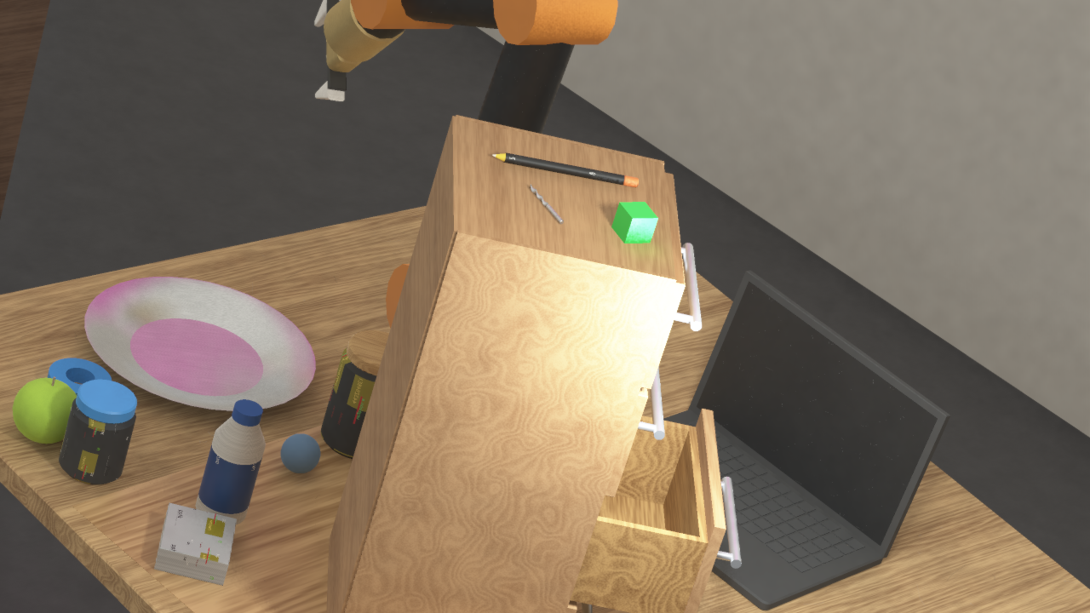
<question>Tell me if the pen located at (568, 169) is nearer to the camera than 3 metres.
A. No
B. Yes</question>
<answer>A</answer>
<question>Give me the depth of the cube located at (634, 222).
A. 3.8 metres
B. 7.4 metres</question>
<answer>A</answer>
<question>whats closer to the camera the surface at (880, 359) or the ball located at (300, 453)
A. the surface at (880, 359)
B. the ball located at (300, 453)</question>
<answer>B</answer>
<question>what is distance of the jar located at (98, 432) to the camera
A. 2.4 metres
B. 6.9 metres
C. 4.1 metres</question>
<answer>C</answer>
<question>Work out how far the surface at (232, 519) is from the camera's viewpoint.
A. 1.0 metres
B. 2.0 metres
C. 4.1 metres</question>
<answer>C</answer>
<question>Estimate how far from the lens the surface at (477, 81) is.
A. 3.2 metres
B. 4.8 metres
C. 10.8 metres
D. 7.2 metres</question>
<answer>D</answer>
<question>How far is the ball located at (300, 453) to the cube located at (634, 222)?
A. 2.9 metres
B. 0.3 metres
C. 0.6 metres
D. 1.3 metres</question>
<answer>C</answer>
